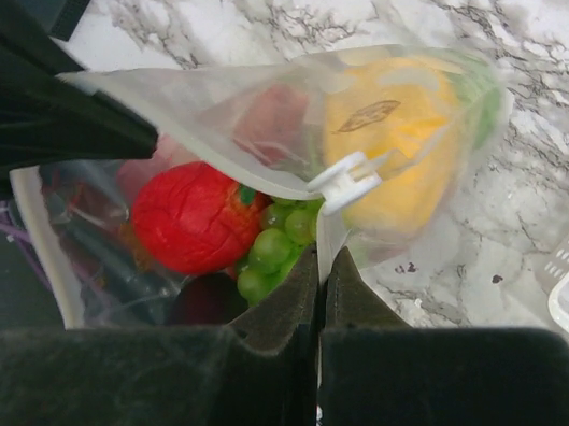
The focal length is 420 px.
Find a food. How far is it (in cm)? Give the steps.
Location: (191, 221)
Opposite edges: (141, 190), (247, 249)
Apparent size = sqrt((247 - 141)^2 + (249 - 190)^2) = 121 px
Real size: about 6.3 cm
Distance from the camera = focal length * real size / apparent size = 420 * 6.3 / 121 = 21.9 cm
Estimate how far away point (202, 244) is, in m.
0.217
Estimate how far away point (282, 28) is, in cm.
41.7
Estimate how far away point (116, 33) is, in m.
0.451
